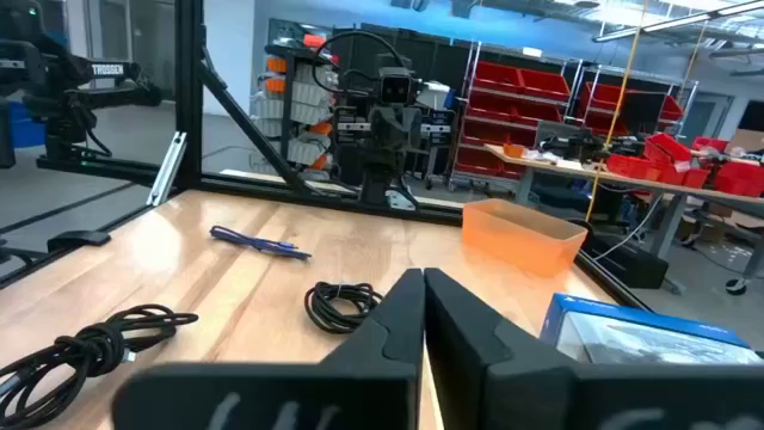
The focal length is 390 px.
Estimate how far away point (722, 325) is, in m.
2.315
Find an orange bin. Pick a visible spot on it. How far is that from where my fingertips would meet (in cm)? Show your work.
Where the fingertips would meet: pixel (421, 281), depth ≈ 10.9 cm
Orange bin: pixel (523, 237), depth ≈ 61.1 cm
Forward = object depth - fingertip depth = 61.1 - 10.9 = 50.2 cm
Right of the fingertips ≈ 21.0 cm
Down from the fingertips ≈ 1.5 cm
Straight-line distance = √(forward² + right² + down²) = √(50.2² + 21.0² + 1.5²) = 54.4 cm
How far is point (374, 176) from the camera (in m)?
0.746
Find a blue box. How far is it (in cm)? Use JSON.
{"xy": [614, 333], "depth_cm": 34.3}
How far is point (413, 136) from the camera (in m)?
0.576
